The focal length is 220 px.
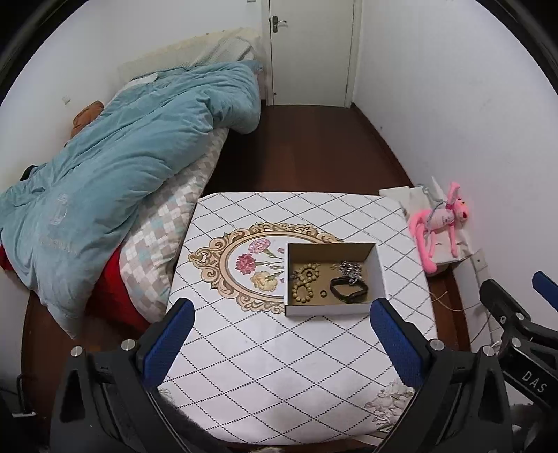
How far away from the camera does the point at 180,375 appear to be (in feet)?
1.007

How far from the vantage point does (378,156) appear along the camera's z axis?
4.741 ft

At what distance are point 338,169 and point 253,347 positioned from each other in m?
1.255

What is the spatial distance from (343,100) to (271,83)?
80.8 centimetres

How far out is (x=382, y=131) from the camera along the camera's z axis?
1451mm

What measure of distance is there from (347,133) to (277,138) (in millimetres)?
623

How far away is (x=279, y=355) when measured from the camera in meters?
0.339

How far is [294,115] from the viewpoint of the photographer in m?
1.842

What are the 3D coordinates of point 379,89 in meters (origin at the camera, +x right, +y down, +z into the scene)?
(0.810, -1.209, 1.307)

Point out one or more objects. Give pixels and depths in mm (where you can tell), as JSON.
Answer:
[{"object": "small dark ring", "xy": [323, 294]}, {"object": "silver chain", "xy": [351, 269]}, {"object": "pink plush toy", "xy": [439, 223], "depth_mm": 746}, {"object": "blue duvet", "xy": [122, 167], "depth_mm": 393}, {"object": "patterned table", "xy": [279, 366], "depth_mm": 327}, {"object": "black band", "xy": [349, 290]}]

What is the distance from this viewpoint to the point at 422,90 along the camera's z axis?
0.800 metres

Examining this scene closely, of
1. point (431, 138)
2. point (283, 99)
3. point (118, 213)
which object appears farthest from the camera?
point (283, 99)

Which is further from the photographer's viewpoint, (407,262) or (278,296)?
(407,262)

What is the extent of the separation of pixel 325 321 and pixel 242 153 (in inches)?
53.78

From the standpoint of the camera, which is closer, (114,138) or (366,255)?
(366,255)

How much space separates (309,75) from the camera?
171.0 cm

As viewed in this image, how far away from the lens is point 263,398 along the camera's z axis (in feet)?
0.957

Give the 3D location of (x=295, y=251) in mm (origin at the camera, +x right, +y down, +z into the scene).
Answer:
(27, 29, 413)
